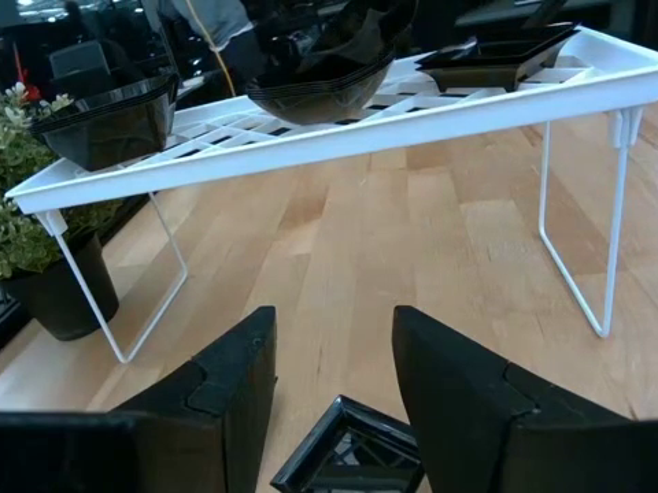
**How far are the pincers' tips from the square plate at (351, 452)? [m]**
0.152 m

